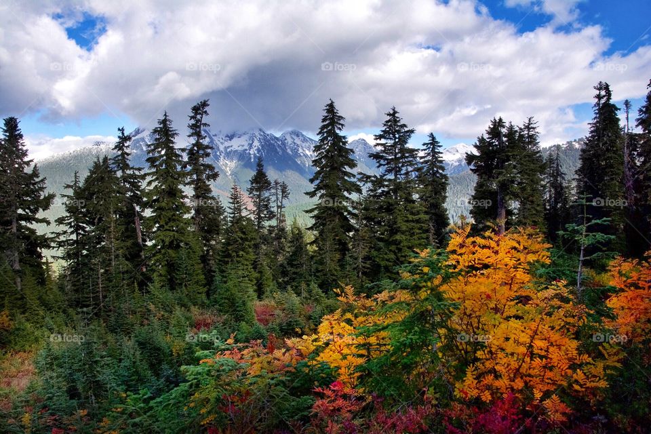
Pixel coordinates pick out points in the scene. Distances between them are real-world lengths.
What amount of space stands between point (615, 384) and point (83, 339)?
14.5 m

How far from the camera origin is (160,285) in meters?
21.6

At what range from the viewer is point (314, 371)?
6363 mm

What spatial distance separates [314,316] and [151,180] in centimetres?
1593

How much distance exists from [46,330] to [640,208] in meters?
34.8

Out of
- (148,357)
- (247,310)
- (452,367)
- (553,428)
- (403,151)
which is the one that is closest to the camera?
(553,428)

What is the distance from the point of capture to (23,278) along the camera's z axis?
21.4m

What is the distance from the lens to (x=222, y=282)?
21188mm

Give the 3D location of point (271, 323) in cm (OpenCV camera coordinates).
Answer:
(-235, 463, 1442)

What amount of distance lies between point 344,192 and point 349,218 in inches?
73.5

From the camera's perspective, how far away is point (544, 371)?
16.0 ft

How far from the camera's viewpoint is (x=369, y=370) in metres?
5.76

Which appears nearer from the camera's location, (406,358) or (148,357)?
(406,358)

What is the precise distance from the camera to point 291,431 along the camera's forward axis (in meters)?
5.24

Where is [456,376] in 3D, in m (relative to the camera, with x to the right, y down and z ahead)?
(2.15, 2.63, 5.45)

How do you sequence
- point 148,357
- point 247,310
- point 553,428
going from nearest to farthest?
point 553,428, point 148,357, point 247,310

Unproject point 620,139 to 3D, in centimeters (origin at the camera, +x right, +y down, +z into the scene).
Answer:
(2553, -673, 2864)

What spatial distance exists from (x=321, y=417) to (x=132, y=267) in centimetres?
2347

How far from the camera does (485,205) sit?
2388 cm

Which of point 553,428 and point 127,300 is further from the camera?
point 127,300

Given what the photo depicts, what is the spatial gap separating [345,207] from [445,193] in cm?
1584

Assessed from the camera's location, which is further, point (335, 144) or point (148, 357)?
point (335, 144)

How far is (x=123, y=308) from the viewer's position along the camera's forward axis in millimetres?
17078
